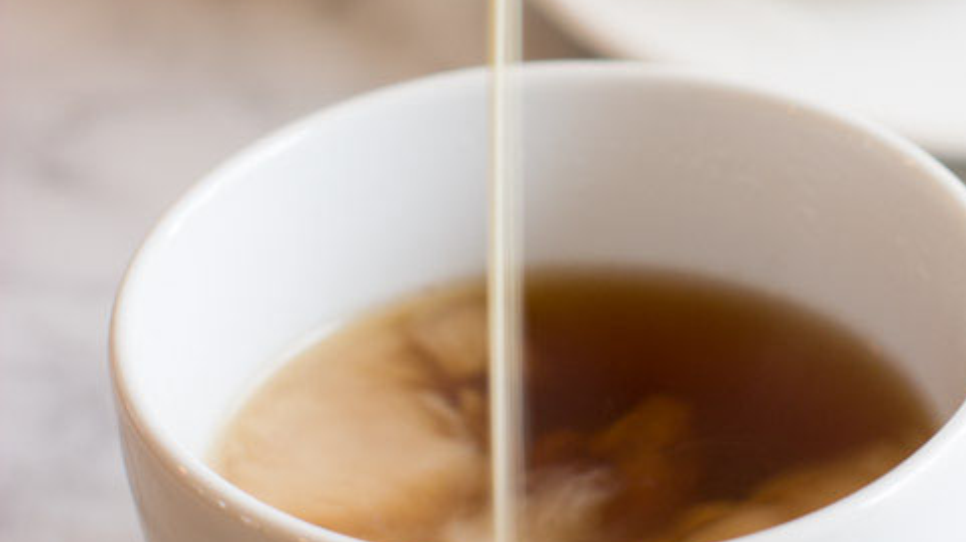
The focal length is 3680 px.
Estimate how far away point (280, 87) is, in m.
0.528
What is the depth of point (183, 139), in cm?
51.7
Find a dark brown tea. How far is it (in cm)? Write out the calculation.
Position in the image: (595, 414)
Edges: (221, 438), (920, 402)
Size in the image = √((920 − 221)² + (438 − 402)²) = 700 px
Physical size ≈ 7.9 cm
Depth = focal length × physical size ÷ size in the image = 3680 × 7.9 ÷ 700 = 41.5 cm
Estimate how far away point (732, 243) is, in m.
0.428
